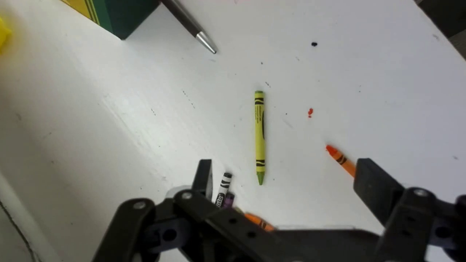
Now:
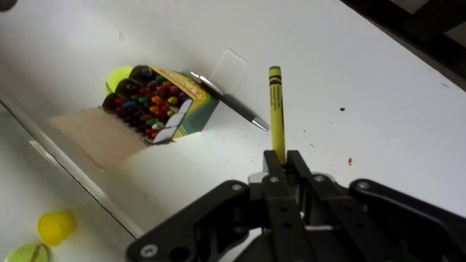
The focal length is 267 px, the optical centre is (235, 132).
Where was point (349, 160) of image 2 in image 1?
[310, 111]
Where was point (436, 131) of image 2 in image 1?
[418, 91]
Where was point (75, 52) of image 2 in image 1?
out of view
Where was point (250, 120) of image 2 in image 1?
[194, 34]
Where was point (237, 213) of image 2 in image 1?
on the gripper
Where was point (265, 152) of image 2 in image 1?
on the gripper
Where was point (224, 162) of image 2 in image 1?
[146, 88]
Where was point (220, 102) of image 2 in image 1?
[160, 4]
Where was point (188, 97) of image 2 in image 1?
out of view
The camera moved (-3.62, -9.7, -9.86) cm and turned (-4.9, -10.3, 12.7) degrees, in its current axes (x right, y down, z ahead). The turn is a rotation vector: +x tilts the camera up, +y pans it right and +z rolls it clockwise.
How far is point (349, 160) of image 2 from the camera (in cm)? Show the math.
In image 1: (310, 111)
Lens distortion: small
Without the rotation = (310, 111) rotated by (4.9, 10.3, -12.7) degrees = (356, 63)
Disparity in y = 63 − 160 = -97 px
Pixels from centre = 63 − 132 = -69 px
Depth = (focal length × move down − pixels from centre × move ahead) / disparity = (267 × (-9.7) − (-69) × (-9.86)) / (-97) = (-2589.9 − 680.34) / (-97) = -3270.24 / (-97) = 33.7 cm
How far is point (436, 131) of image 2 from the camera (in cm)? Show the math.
In image 1: (418, 91)
Lens distortion: small
Without the rotation = (418, 91) rotated by (4.9, 10.3, -12.7) degrees = (486, 6)
Disparity in y = 6 − 131 = -125 px
Pixels from centre = 6 − 132 = -126 px
Depth = (focal length × move down − pixels from centre × move ahead) / disparity = (267 × (-9.7) − (-126) × (-9.86)) / (-125) = (-2589.9 − 1242.36) / (-125) = -3832.26 / (-125) = 30.7 cm
